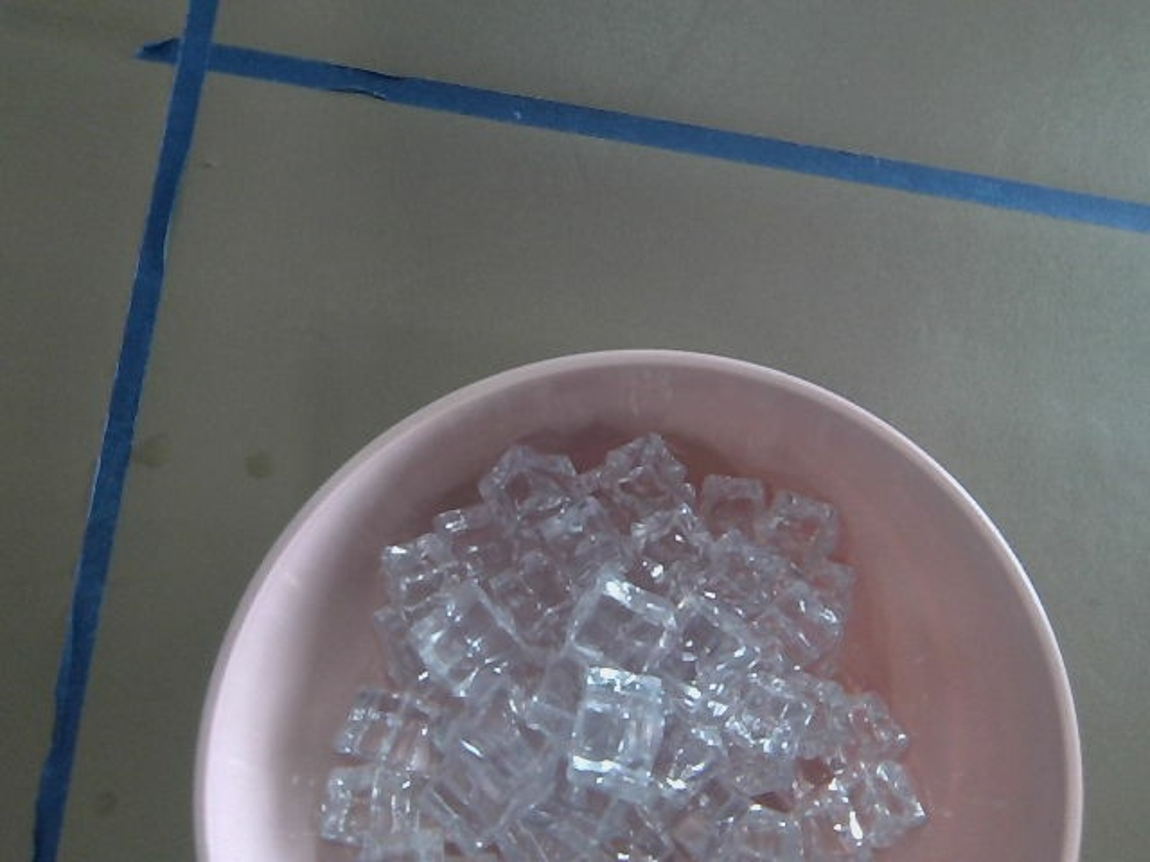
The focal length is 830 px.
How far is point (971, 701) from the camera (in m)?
0.220
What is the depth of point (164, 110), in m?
0.287
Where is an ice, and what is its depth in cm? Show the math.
Pixel: (624, 629)
Opposite edges: (581, 598), (661, 655)
Span in the image = sqrt((661 - 581)^2 + (655 - 598)^2) = 98 px
Physical span ≈ 2.9 cm
Distance = focal length * physical span / span in the image = 830 * 2.9 / 98 = 24.6 cm
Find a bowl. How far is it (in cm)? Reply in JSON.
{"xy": [953, 638], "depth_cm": 22.0}
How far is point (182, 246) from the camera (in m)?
0.285
